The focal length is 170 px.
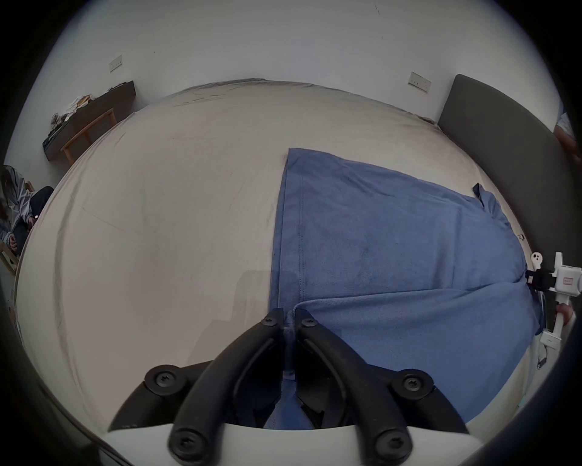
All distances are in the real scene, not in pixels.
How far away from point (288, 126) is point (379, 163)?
189mm

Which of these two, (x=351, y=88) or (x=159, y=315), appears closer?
(x=159, y=315)

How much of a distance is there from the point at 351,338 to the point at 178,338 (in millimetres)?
137

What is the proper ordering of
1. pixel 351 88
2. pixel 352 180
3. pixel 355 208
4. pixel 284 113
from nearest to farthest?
pixel 355 208
pixel 352 180
pixel 284 113
pixel 351 88

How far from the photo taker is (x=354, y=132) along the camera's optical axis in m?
0.322

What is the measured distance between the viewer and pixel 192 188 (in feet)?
0.594

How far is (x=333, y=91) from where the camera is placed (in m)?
0.714

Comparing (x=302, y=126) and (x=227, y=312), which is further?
(x=302, y=126)

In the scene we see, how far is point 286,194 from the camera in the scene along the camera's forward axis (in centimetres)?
19.4

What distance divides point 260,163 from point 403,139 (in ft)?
1.340

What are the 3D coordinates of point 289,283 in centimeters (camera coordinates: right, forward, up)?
(-0.2, 13.8, -4.1)

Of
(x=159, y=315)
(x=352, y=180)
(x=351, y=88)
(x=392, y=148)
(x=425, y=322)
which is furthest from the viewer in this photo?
(x=351, y=88)

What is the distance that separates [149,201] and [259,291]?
7.11 inches

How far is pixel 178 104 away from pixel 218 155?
0.623m

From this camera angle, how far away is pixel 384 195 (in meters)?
0.218

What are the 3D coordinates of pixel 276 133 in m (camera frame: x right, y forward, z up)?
(-0.026, 0.277, 0.181)

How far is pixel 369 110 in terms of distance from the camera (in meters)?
0.515

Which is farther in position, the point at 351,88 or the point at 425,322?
the point at 351,88

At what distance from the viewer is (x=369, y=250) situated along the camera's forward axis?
0.547 feet

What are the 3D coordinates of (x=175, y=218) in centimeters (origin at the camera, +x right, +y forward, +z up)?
(-12.1, 15.5, 1.6)

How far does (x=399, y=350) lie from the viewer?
0.114 m

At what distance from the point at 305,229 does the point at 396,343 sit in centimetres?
14.4

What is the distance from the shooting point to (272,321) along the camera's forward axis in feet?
0.317
